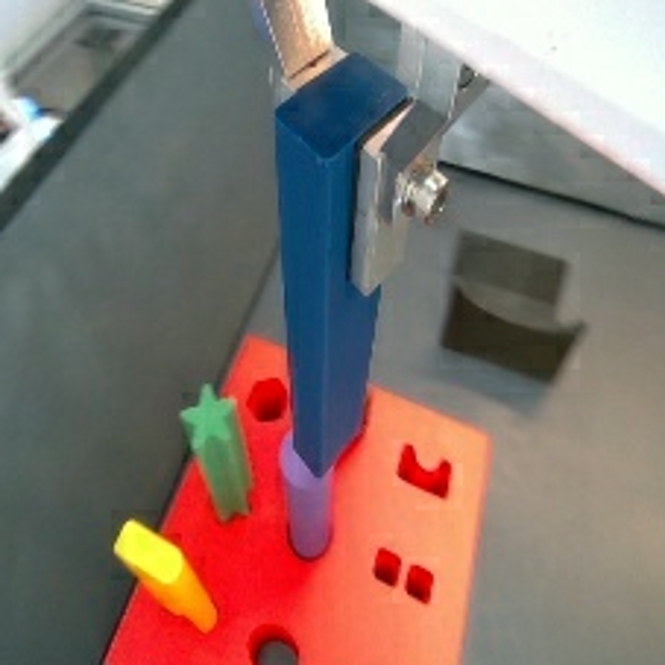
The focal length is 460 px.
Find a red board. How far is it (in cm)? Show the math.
Location: (355, 578)
Endpoints: (173, 502), (464, 626)
Size in the image = sqrt((464 - 173)^2 + (626 - 502)^2) = 316 px
True size ≈ 23.2 cm
Distance = focal length * true size / size in the image = 460 * 23.2 / 316 = 33.8 cm
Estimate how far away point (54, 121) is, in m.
0.656
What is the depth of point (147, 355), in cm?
42.2
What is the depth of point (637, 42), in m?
0.062
